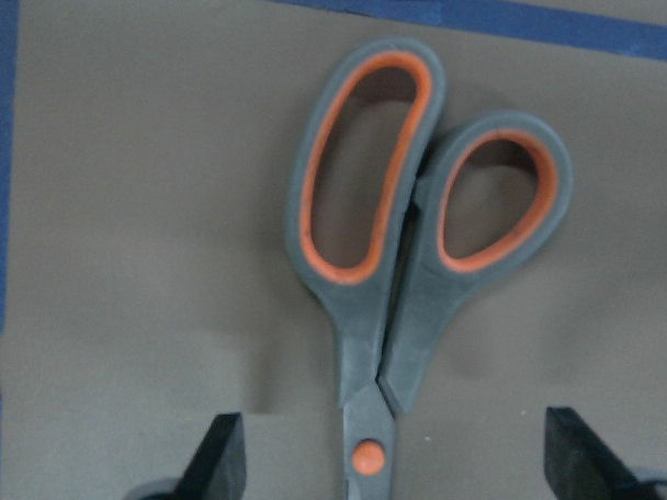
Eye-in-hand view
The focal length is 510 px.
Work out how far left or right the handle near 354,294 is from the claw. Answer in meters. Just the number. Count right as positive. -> -0.011
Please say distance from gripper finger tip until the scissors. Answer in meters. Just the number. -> 0.025
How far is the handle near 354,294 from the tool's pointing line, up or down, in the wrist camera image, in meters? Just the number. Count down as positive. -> -0.043
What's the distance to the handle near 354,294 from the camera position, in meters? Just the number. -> 0.145
